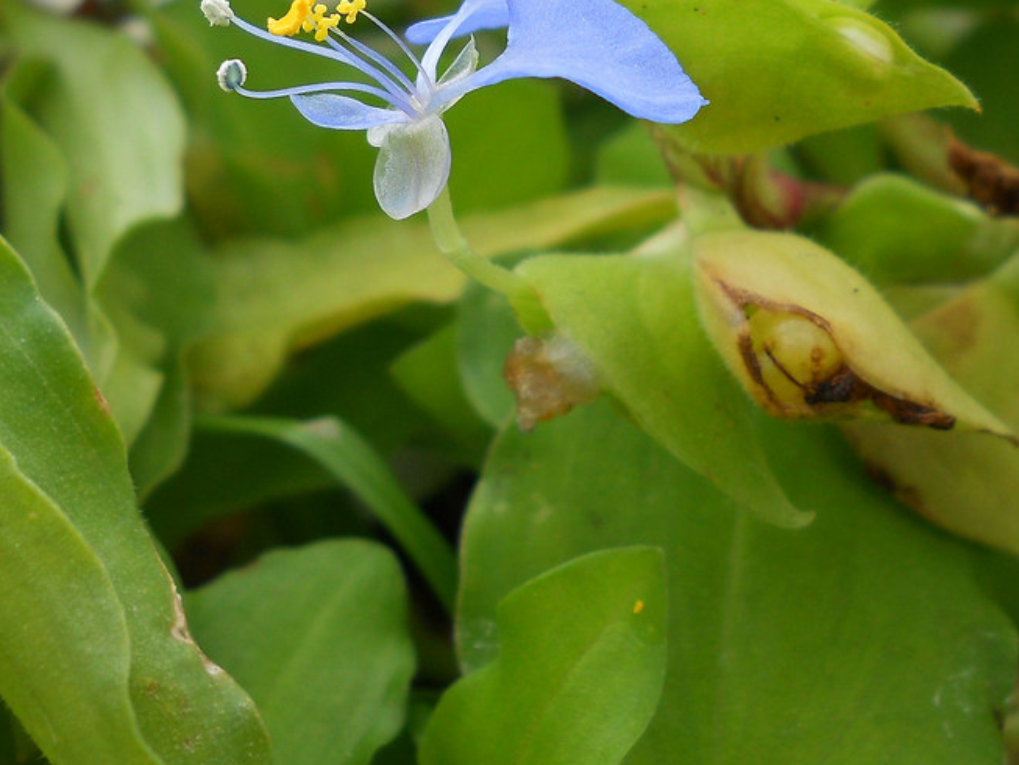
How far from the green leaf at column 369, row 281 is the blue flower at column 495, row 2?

4 cm

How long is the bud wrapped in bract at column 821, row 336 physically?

2 cm

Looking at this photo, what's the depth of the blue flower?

10 cm

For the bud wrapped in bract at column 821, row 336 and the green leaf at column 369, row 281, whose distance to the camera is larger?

the green leaf

